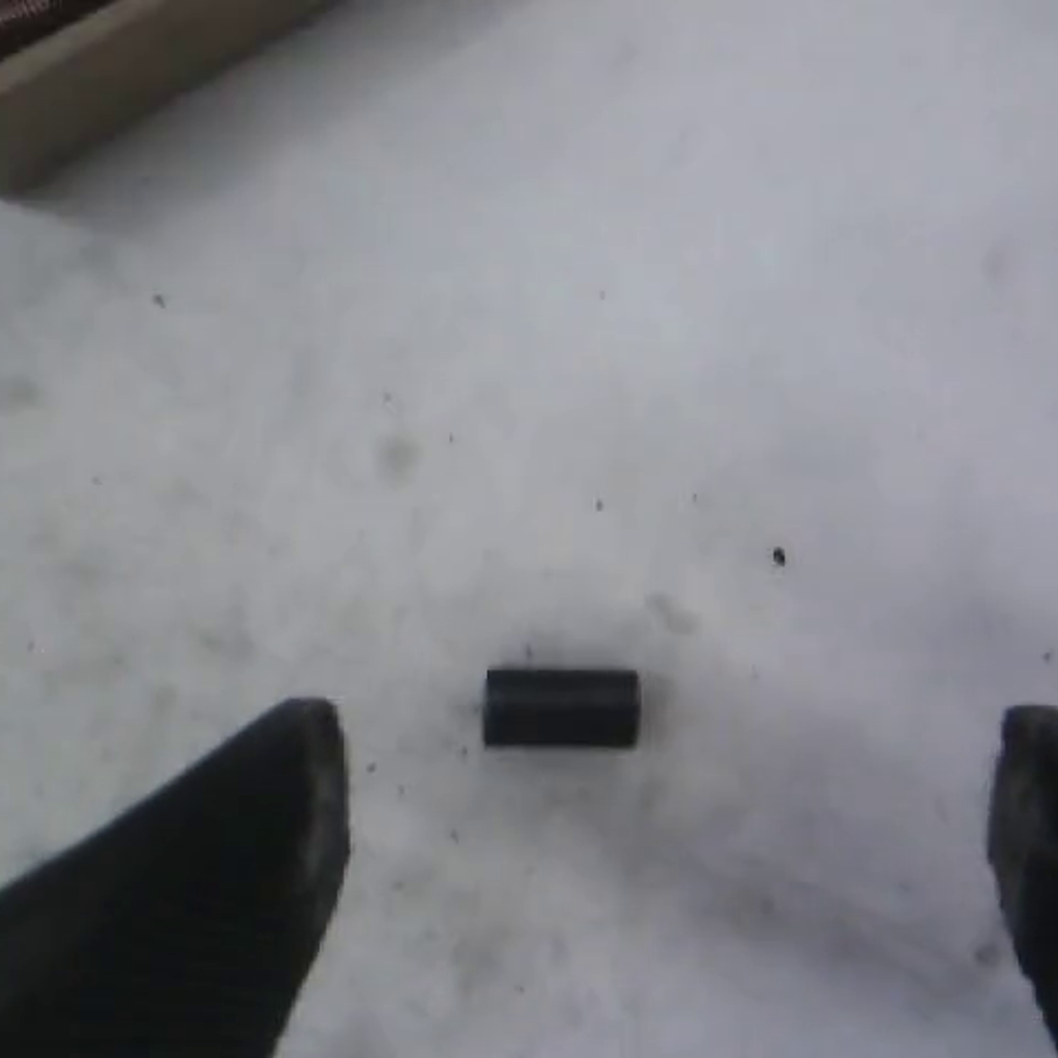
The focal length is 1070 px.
**Question:** In this picture, how far from the camera is the sleeve at pixel (563, 706)? (Unit: inches) A rough figure will do.
**Answer:** 9 inches.

